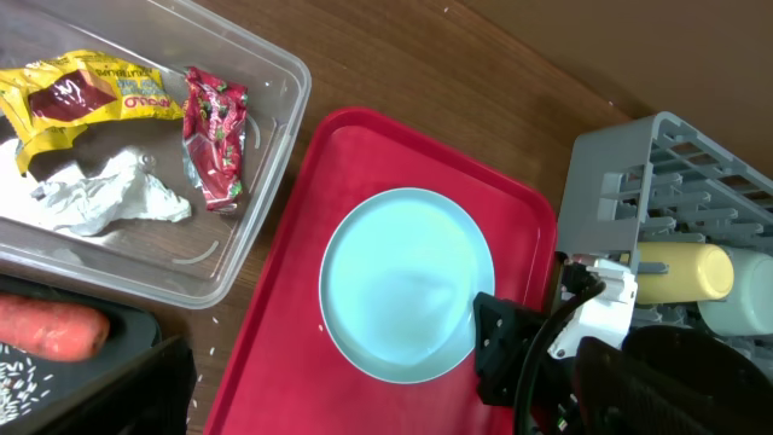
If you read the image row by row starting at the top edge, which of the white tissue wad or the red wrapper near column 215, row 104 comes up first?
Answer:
the red wrapper
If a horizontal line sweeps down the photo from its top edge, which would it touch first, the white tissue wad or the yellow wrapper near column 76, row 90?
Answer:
the yellow wrapper
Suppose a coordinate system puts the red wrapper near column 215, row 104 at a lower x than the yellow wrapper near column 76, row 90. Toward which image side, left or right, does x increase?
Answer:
left
